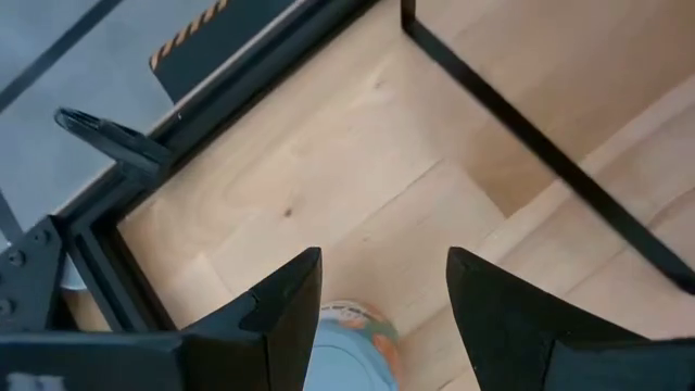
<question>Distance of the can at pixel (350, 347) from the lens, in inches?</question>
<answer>5.1</answer>
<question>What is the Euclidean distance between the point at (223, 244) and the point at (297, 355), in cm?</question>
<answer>14.5</answer>
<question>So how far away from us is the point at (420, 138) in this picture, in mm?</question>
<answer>196</answer>
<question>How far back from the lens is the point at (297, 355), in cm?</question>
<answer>7.7</answer>
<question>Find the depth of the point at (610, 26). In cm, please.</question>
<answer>18.7</answer>
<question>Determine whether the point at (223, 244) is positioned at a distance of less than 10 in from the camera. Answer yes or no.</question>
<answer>Yes.</answer>
